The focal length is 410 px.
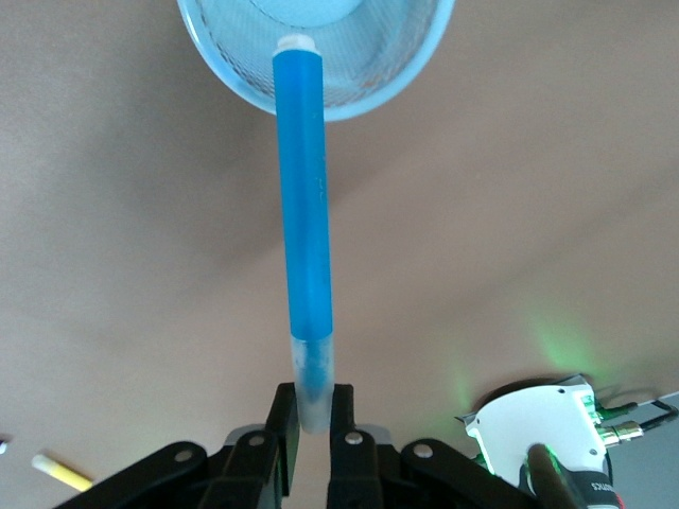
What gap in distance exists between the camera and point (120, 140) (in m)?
0.261

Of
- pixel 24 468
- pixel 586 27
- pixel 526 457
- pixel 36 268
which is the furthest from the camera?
pixel 24 468

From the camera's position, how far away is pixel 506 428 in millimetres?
541

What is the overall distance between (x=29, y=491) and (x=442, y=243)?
0.789m

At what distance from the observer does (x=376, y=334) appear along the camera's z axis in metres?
0.442

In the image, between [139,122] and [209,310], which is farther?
[209,310]

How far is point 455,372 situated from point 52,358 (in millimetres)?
455

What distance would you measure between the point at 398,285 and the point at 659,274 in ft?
0.890

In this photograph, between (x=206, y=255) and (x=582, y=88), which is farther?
(x=206, y=255)

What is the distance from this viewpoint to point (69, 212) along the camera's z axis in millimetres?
295

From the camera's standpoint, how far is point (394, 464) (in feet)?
0.368

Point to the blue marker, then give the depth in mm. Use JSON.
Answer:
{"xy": [301, 203], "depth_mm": 121}

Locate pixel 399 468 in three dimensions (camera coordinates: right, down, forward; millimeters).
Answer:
(16, 58, 111)

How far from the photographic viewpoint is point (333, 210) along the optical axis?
0.317m

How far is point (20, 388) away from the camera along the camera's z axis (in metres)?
0.451

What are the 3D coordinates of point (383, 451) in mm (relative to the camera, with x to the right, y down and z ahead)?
(12, 57, 118)

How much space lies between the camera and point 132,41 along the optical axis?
0.222m

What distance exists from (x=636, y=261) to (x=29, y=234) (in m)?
0.530
